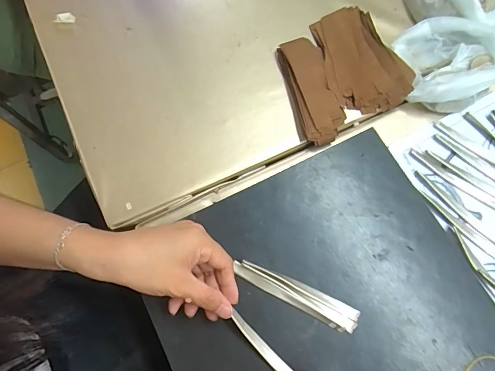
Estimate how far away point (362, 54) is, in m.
0.41
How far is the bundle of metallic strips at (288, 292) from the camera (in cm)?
34.7
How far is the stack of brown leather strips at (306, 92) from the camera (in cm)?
42.0
